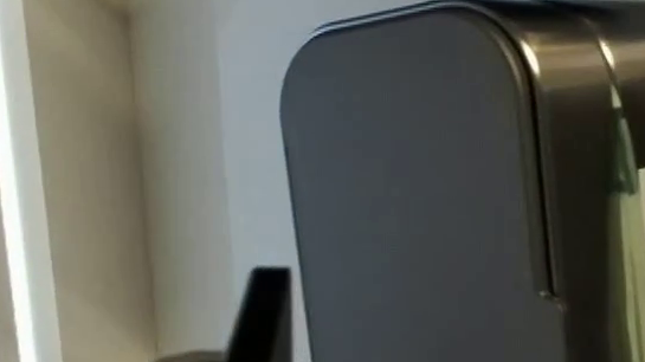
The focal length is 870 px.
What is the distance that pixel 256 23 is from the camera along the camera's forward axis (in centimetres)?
73.0

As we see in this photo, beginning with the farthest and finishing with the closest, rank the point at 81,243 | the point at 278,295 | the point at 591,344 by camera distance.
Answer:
the point at 81,243, the point at 591,344, the point at 278,295

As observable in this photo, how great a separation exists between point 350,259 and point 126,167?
58.8 cm

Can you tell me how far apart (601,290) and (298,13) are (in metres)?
0.446

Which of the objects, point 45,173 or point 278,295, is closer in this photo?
point 278,295

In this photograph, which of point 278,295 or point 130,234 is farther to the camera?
point 130,234

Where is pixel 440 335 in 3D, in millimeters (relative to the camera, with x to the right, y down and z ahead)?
(42, 55, 306)

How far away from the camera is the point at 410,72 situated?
0.967 feet

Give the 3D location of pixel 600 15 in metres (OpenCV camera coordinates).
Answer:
(0.102, -0.060, 0.315)

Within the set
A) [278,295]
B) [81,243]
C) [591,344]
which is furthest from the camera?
[81,243]

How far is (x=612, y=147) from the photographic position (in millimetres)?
294

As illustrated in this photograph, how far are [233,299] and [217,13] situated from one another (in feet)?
0.873

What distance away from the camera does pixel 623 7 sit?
0.338 meters

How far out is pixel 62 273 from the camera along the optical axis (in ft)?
2.786

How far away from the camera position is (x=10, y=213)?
0.875 metres

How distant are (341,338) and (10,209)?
0.617m

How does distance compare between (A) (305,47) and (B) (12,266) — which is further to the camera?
(B) (12,266)

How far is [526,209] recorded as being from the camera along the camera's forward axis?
0.891ft

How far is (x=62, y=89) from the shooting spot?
82.8 centimetres

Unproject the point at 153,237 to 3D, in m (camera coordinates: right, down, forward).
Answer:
(-0.176, 0.059, 0.914)

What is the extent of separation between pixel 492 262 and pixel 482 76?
0.061 m

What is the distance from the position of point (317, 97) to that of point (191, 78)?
506 millimetres

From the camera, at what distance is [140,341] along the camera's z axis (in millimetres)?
915
